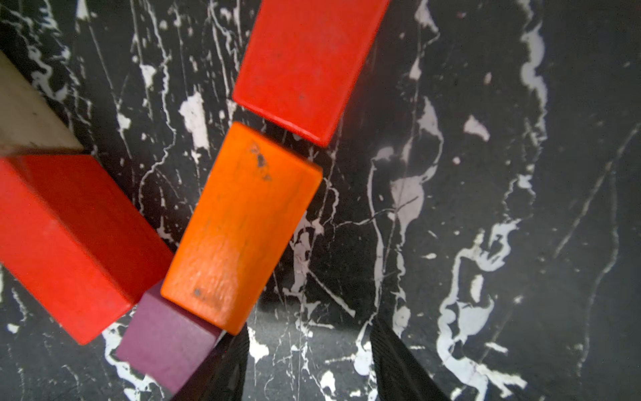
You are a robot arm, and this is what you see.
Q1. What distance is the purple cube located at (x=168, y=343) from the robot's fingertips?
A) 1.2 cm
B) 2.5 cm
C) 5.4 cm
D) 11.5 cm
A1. C

